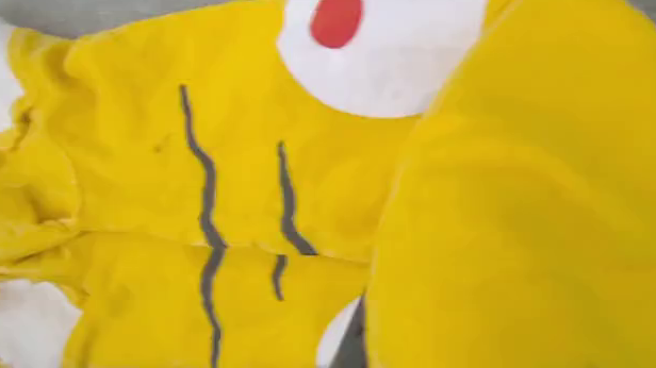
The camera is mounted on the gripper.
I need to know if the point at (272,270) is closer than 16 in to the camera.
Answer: Yes
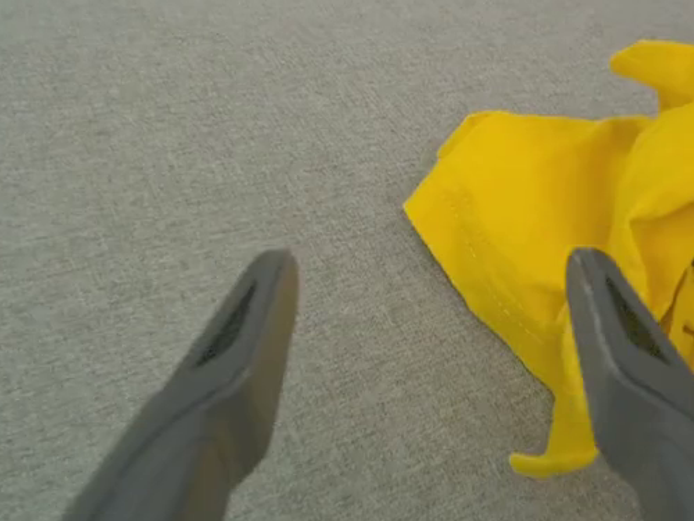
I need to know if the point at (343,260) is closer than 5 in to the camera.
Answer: No
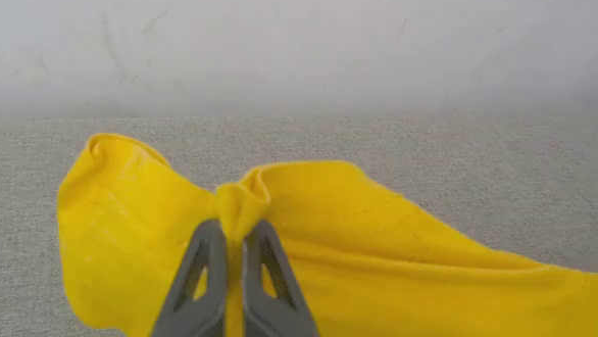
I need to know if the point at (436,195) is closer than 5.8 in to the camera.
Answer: No
